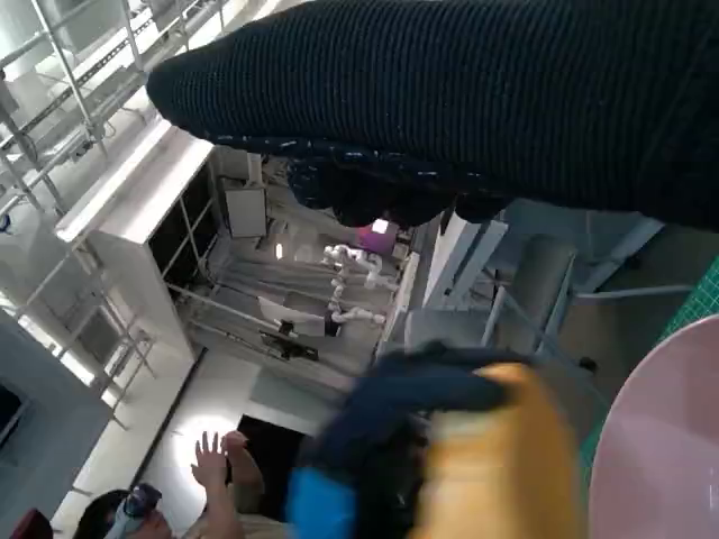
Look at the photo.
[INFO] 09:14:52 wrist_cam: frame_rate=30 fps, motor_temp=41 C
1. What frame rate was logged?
30 fps
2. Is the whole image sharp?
No, the lower centre is blurred
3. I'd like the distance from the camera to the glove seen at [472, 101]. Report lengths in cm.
Its depth is about 7.5 cm.
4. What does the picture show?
A tilted view of a lab-like room with a dark ribbed finger across the top, a blurred yellow and blue object below it, a pink round item at the right and white robot arms in the background.
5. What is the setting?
It is an indoor lab or workshop with metal framing and bright ceiling lights.
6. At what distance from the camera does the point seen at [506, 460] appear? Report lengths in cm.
11.9 cm, roughly.
